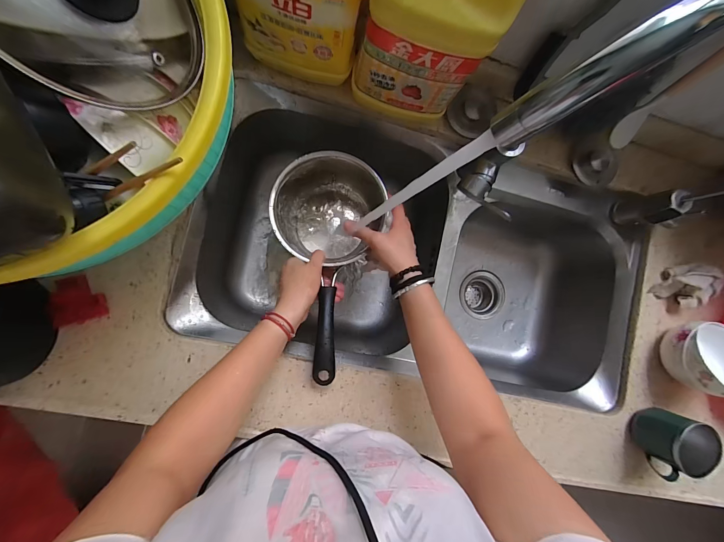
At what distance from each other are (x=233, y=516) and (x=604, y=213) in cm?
69.4

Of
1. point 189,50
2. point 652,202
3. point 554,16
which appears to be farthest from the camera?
point 652,202

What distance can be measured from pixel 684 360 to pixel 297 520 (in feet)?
2.046

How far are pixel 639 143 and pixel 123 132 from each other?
78.6 cm

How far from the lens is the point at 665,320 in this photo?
0.559 meters

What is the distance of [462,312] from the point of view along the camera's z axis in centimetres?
71.1

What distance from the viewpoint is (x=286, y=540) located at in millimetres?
190

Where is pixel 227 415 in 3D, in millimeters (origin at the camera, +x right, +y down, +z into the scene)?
(-140, 150, 331)

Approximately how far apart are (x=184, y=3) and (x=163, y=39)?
4.6 centimetres

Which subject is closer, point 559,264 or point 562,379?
point 562,379

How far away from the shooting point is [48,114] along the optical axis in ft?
0.783

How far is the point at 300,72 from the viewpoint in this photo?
449 mm

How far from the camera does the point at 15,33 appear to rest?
25.6cm

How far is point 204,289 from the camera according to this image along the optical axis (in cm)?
55.1

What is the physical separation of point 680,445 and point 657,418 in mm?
48

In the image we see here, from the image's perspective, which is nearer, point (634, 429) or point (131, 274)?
point (131, 274)

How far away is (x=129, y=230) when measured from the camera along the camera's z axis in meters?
0.260

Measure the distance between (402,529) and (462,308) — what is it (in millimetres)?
555

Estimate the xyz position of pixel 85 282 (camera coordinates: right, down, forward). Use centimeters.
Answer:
(-35.7, 1.5, 41.1)

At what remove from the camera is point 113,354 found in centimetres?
41.8

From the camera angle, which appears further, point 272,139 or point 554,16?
point 272,139

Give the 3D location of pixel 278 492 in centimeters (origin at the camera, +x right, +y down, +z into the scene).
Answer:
(-5.7, 15.1, 21.7)

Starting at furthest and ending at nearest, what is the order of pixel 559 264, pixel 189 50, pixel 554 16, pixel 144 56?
pixel 559 264, pixel 554 16, pixel 189 50, pixel 144 56
